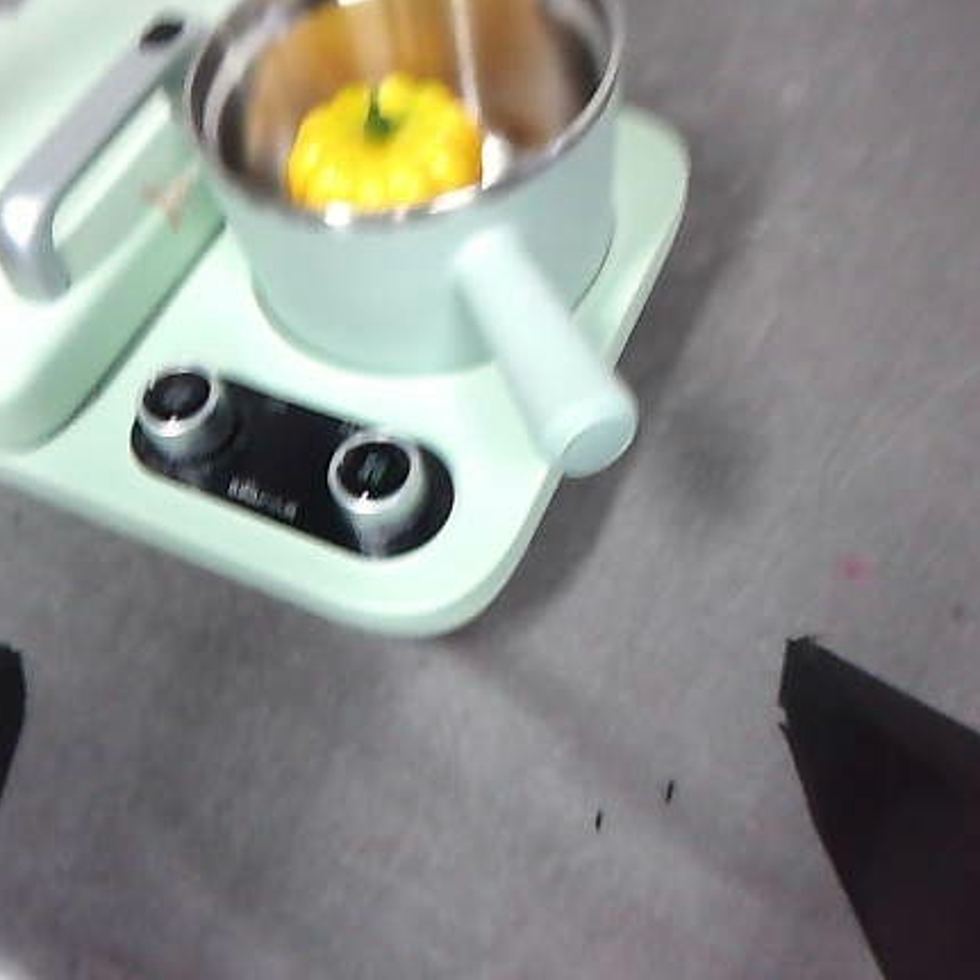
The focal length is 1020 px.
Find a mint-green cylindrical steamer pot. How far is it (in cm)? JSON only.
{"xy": [469, 276], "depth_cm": 33.8}
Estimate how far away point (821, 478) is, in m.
0.407
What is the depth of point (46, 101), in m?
0.470
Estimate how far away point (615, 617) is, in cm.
38.8
